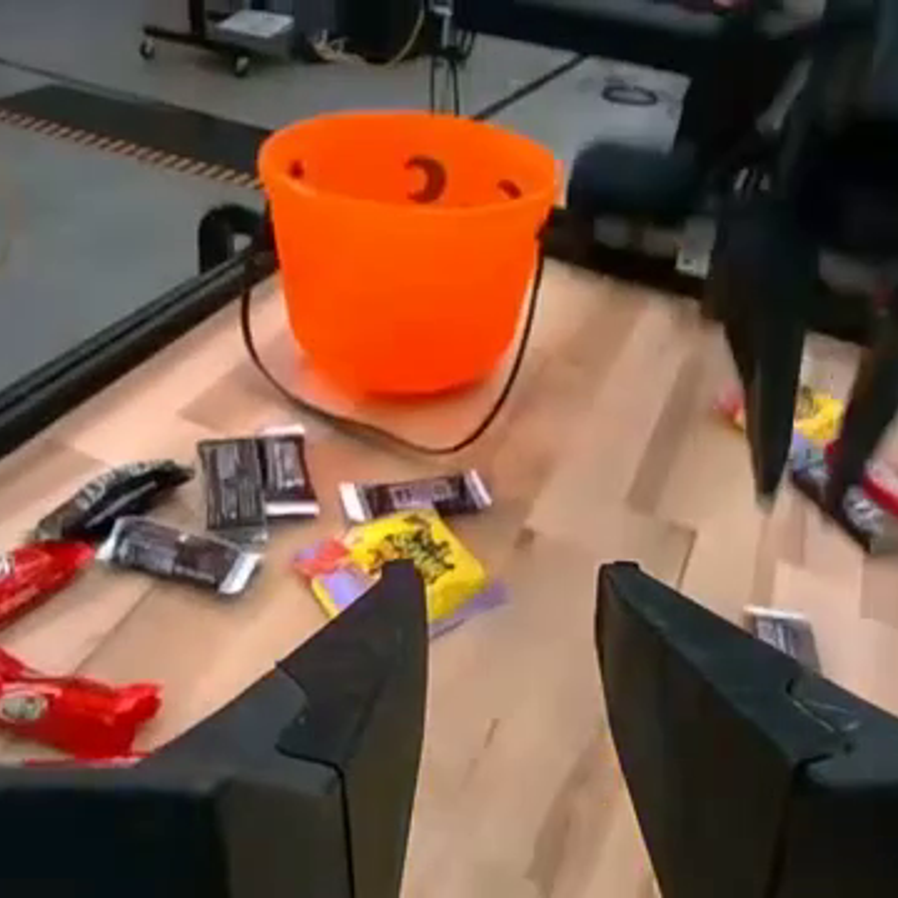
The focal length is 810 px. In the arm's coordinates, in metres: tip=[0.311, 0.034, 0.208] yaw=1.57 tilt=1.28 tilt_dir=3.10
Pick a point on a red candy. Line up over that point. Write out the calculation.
Red candy: pixel (81, 714)
Where the gripper would land: below the image
Offset right in the image: about -0.128 m
Offset up in the image: about 0.114 m
Image right, in the arm's axes = (cos(yaw), sin(yaw)) = (cos(1.57), sin(1.57)) = (0.001, 1.000)
Image up, in the arm's axes = (-sin(yaw), cos(yaw)) = (-1.000, 0.001)
Move = offset right * image right + offset up * image up = -0.128 * (0.001, 1.000) + 0.114 * (-1.000, 0.001) = (-0.114, -0.128) m
Goal = tip + move = (0.311, 0.034) + (-0.114, -0.128) = (0.197, -0.094) m
Distance to move = sqrt((-0.114)^2 + (-0.128)^2) = 0.171 m
Lined up already (within 0.02 m)? 0.171 >= 0.02, so no
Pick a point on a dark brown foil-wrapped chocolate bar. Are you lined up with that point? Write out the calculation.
Dark brown foil-wrapped chocolate bar: pixel (148, 547)
Where the gripper would land: below the image
Offset right in the image: about -0.129 m
Offset up in the image: about 0.210 m
Image right, in the arm's axes = (cos(yaw), sin(yaw)) = (cos(1.57), sin(1.57)) = (0.001, 1.000)
Image up, in the arm's axes = (-sin(yaw), cos(yaw)) = (-1.000, 0.001)
Move = offset right * image right + offset up * image up = -0.129 * (0.001, 1.000) + 0.210 * (-1.000, 0.001) = (-0.210, -0.129) m
Goal = tip + move = (0.311, 0.034) + (-0.210, -0.129) = (0.101, -0.095) m
Distance to move = sqrt((-0.210)^2 + (-0.129)^2) = 0.246 m
Lined up (within 0.02 m)? 0.246 >= 0.02, so no
